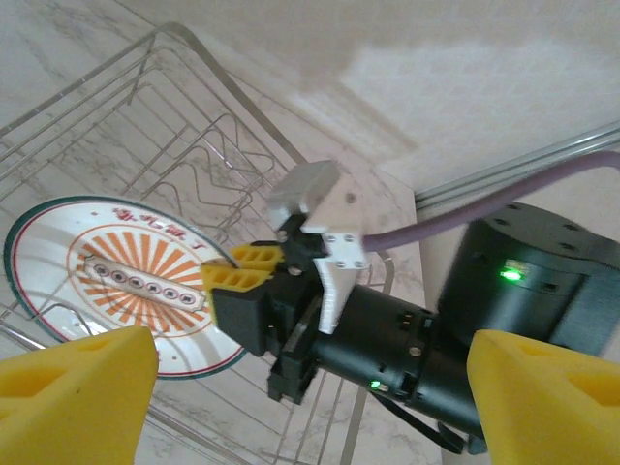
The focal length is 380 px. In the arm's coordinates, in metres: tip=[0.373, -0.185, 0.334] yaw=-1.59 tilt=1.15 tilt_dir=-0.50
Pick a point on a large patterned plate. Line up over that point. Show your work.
Large patterned plate: at (112, 261)
Where the gripper would land: (22, 380)
Offset right in the picture ≈ 0.013 m
Offset up in the picture ≈ 0.078 m
Picture right, in the arm's axes = (cos(yaw), sin(yaw)) = (cos(-1.59), sin(-1.59)) = (-0.019, -1.000)
Picture up, in the arm's axes = (-sin(yaw), cos(yaw)) = (1.000, -0.019)
Move = offset right · picture right + offset up · picture up = 0.013 · (-0.019, -1.000) + 0.078 · (1.000, -0.019) = (0.078, -0.014) m
Goal = tip + move = (0.373, -0.185) + (0.078, -0.014) = (0.451, -0.199) m
Distance to move = √(0.078² + (-0.014)²) = 0.079 m
Lined up before moving (within 0.02 m)? 0.079 ≥ 0.02, so no
